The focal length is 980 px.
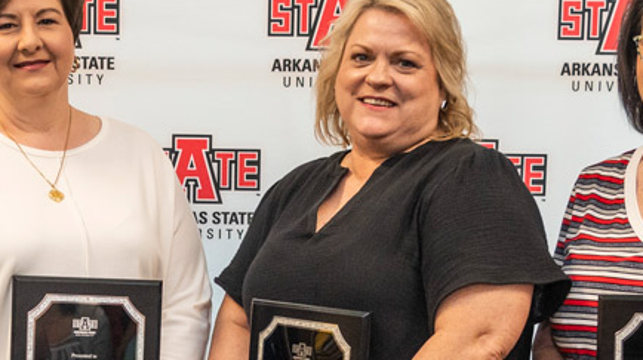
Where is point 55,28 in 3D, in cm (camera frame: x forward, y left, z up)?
(177, 48, 28)

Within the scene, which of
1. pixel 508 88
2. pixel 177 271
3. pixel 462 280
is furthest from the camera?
pixel 508 88

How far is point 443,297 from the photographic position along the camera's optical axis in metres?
1.56

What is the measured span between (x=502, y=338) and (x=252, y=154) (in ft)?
4.15

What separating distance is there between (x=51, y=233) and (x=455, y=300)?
71cm

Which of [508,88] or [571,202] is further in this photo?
[508,88]

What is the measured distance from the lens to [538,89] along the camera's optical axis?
2738 millimetres

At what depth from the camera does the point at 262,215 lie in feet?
6.12

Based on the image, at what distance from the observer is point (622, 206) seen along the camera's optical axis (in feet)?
5.44

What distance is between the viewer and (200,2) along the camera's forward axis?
2650 millimetres

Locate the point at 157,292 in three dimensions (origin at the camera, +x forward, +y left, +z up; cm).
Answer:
(166, 28, -19)

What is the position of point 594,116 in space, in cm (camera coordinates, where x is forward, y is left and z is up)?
(276, -72, 17)

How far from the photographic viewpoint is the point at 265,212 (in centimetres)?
186

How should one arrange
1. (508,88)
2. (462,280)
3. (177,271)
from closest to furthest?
(462,280), (177,271), (508,88)

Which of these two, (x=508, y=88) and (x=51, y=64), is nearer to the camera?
(x=51, y=64)

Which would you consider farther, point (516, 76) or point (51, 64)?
point (516, 76)

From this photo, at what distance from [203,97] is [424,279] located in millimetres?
1230

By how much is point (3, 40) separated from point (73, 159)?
25cm

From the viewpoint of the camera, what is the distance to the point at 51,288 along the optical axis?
1625 millimetres

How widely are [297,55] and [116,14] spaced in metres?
0.50

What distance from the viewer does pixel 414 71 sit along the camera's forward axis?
1.73m

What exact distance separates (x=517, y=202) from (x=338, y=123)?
426 millimetres

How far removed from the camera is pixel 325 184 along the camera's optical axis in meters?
1.80
